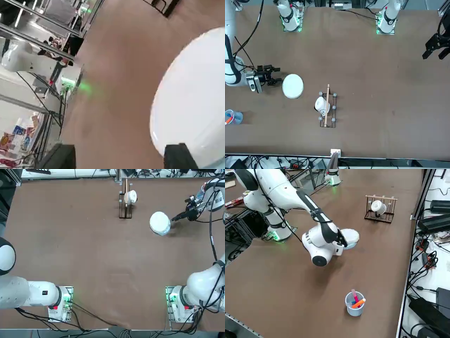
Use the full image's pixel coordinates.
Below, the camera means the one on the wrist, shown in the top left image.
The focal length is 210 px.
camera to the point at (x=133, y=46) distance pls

About 23.7 in from the camera.

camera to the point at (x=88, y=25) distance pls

About 92.5 in from the camera.

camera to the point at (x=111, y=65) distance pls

About 28.6 in from the camera.

